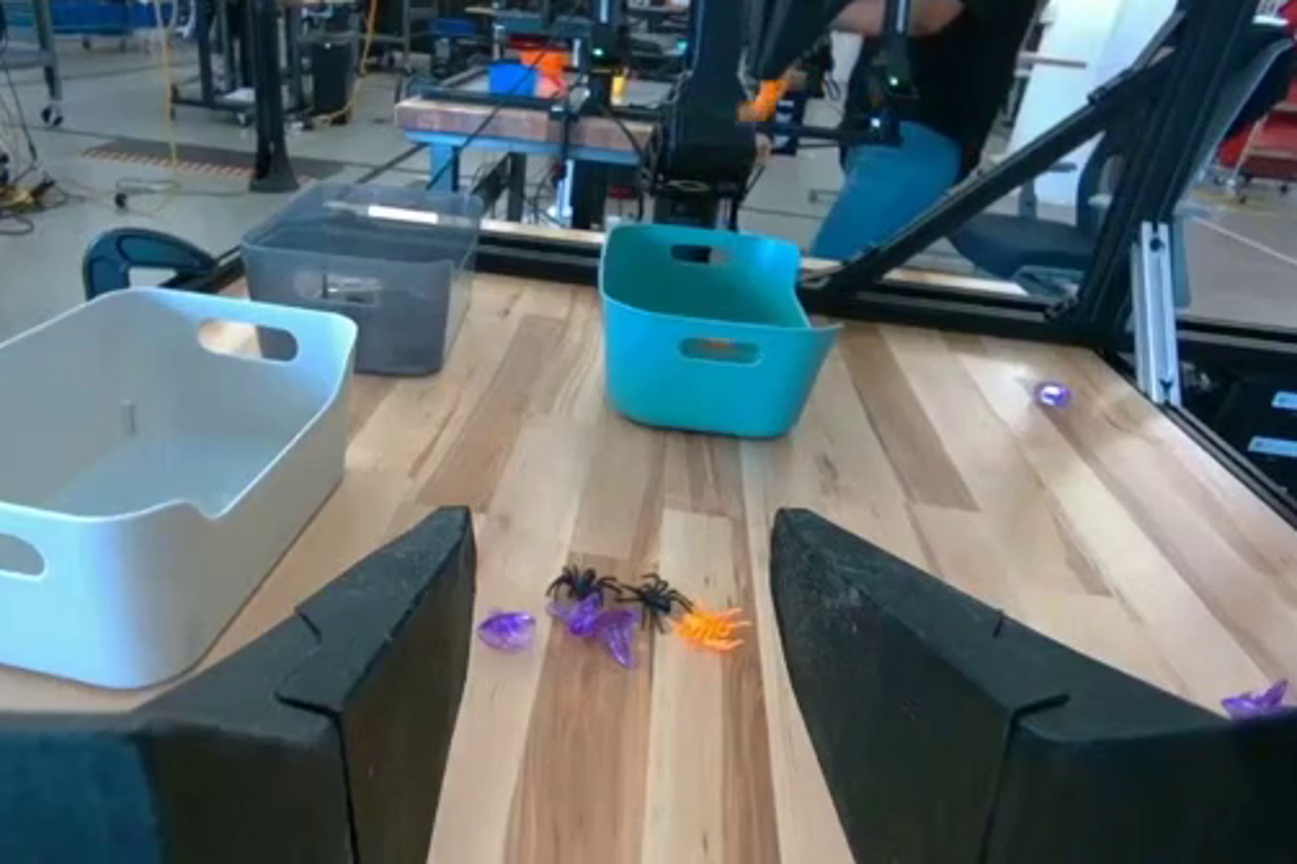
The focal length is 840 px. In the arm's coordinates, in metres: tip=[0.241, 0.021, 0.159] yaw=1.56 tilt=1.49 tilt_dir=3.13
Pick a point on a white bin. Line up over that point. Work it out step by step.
White bin: at (76, 491)
Spot straight below the gripper: below the image
Gap right in the image ~ -0.236 m
Gap up in the image ~ 0.258 m
Image right, in the arm's axes = (cos(yaw), sin(yaw)) = (cos(1.56), sin(1.56)) = (0.011, 1.000)
Image up, in the arm's axes = (-sin(yaw), cos(yaw)) = (-1.000, 0.011)
Move = gap right * image right + gap up * image up = -0.236 * (0.011, 1.000) + 0.258 * (-1.000, 0.011) = (-0.261, -0.233) m
New position = tip + move = (0.241, 0.021) + (-0.261, -0.233) = (-0.020, -0.212) m
Distance to move = sqrt((-0.261)**2 + (-0.233)**2) = 0.350 m
Lined up to begin with (within 0.02 m)? 0.350 >= 0.02, so no
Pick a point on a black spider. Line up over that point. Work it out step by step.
Black spider: at (656, 594)
Spot straight below the gripper: below the image
Gap right in the image ~ 0.045 m
Gap up in the image ~ 0.213 m
Image right, in the arm's axes = (cos(yaw), sin(yaw)) = (cos(1.56), sin(1.56)) = (0.011, 1.000)
Image up, in the arm's axes = (-sin(yaw), cos(yaw)) = (-1.000, 0.011)
Move = gap right * image right + gap up * image up = 0.045 * (0.011, 1.000) + 0.213 * (-1.000, 0.011) = (-0.213, 0.047) m
New position = tip + move = (0.241, 0.021) + (-0.213, 0.047) = (0.028, 0.068) m
Distance to move = sqrt((-0.213)**2 + 0.047**2) = 0.218 m
Lined up to begin with (within 0.02 m)? 0.218 >= 0.02, so no
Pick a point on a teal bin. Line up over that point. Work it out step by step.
Teal bin: at (731, 336)
Spot straight below the gripper: below the image
Gap right in the image ~ 0.093 m
Gap up in the image ~ 0.354 m
Image right, in the arm's axes = (cos(yaw), sin(yaw)) = (cos(1.56), sin(1.56)) = (0.011, 1.000)
Image up, in the arm's axes = (-sin(yaw), cos(yaw)) = (-1.000, 0.011)
Move = gap right * image right + gap up * image up = 0.093 * (0.011, 1.000) + 0.354 * (-1.000, 0.011) = (-0.353, 0.097) m
New position = tip + move = (0.241, 0.021) + (-0.353, 0.097) = (-0.112, 0.118) m
Distance to move = sqrt((-0.353)**2 + 0.097**2) = 0.366 m
Lined up to begin with (within 0.02 m)? 0.366 >= 0.02, so no
